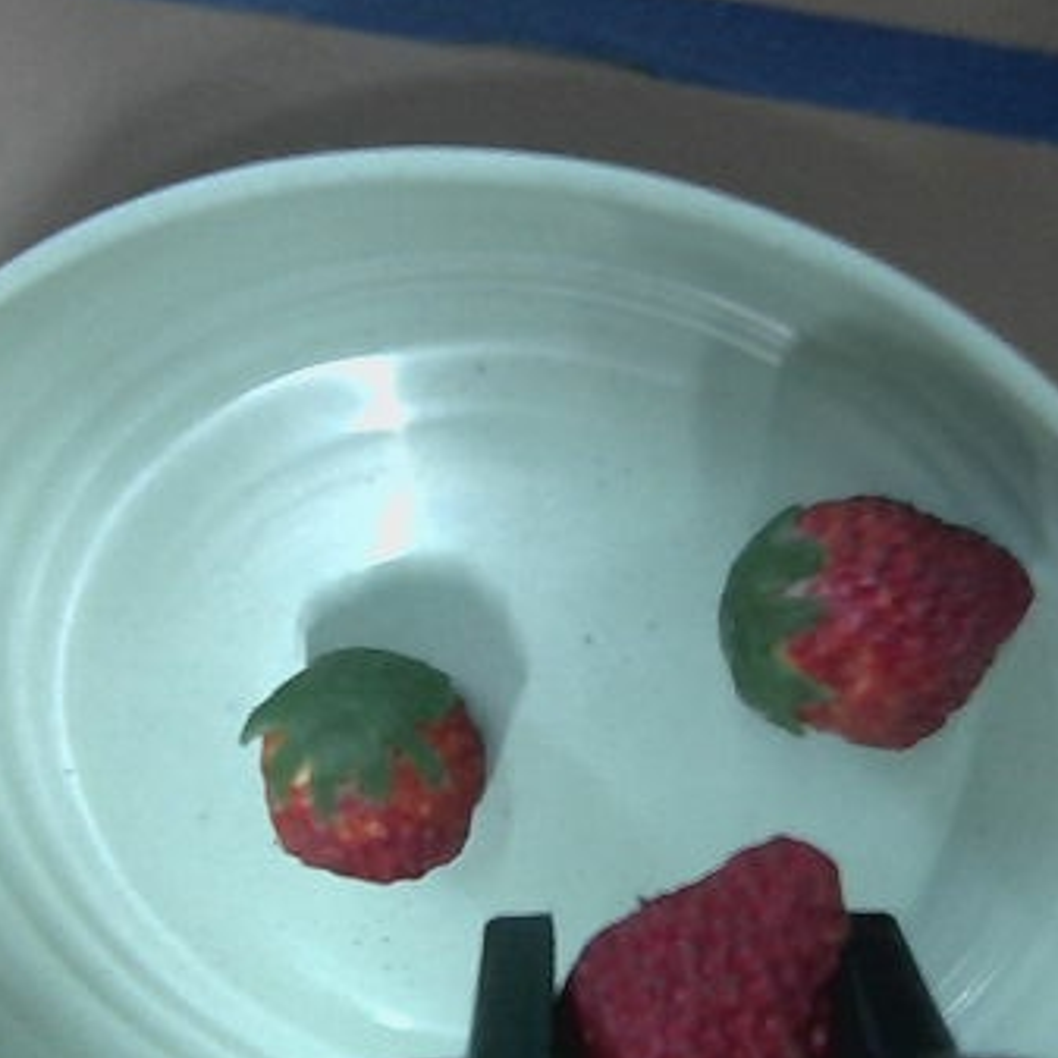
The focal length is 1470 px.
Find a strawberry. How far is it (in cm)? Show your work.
Pixel: (868, 610)
Opposite edges: (739, 559), (981, 680)
Apparent size = √((981 − 739)² + (680 − 559)²) = 271 px
Real size ≈ 3.2 cm
Distance = focal length × real size / apparent size = 1470 × 3.2 / 271 = 17.4 cm
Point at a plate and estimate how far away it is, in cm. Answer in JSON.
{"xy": [456, 406], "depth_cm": 18.4}
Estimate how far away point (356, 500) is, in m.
0.19
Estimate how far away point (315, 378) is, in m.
0.18
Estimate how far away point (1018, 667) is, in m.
0.20
